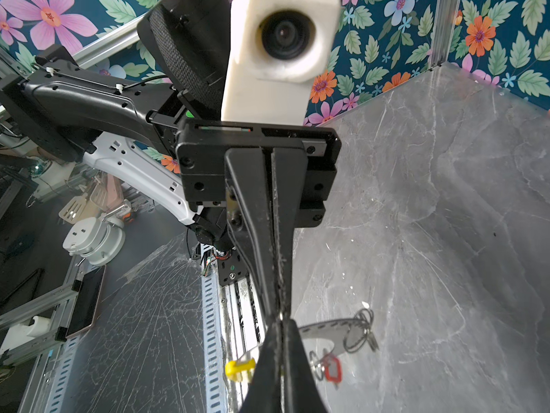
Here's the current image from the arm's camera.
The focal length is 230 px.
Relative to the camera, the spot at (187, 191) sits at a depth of 15.2 centimeters.
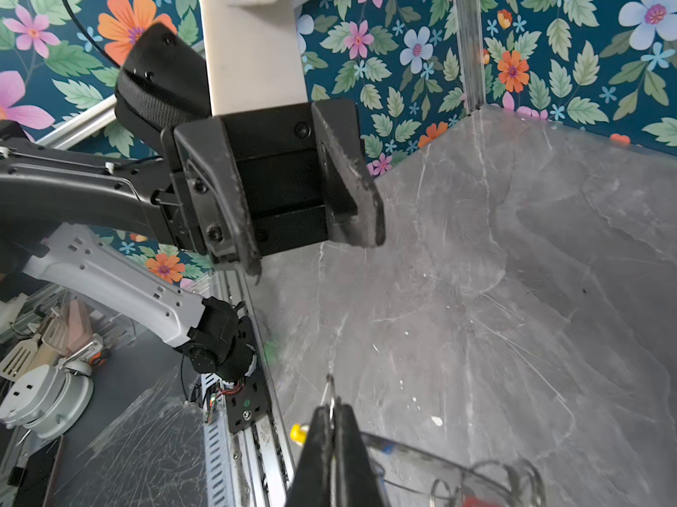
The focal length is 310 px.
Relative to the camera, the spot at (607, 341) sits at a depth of 38.0 centimeters.
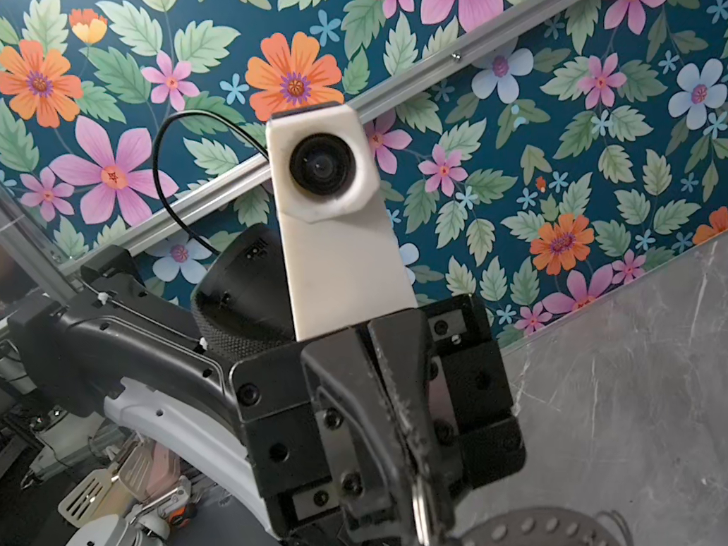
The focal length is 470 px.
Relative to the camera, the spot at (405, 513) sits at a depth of 10.1 centimeters.
